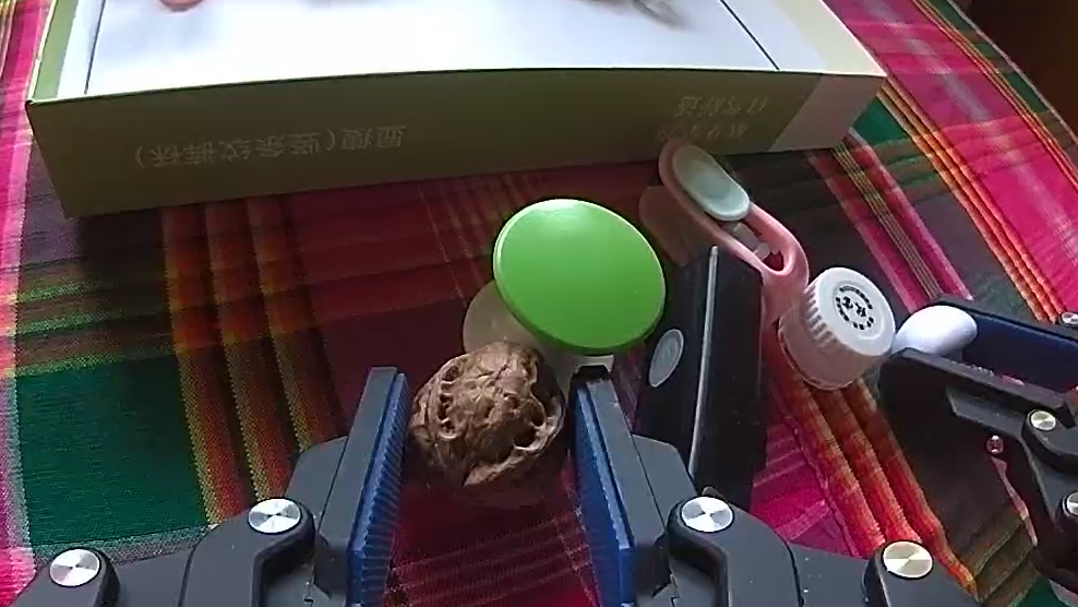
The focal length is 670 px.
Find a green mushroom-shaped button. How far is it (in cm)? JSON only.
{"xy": [579, 270], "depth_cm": 12.3}
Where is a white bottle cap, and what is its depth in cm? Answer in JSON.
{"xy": [839, 320], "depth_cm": 14.4}
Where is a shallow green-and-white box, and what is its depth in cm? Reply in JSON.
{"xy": [375, 128], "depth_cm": 14.3}
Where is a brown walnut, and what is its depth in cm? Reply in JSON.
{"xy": [486, 430], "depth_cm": 10.5}
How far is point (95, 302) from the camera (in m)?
0.127
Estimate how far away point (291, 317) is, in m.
0.137
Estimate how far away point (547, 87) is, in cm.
14.9
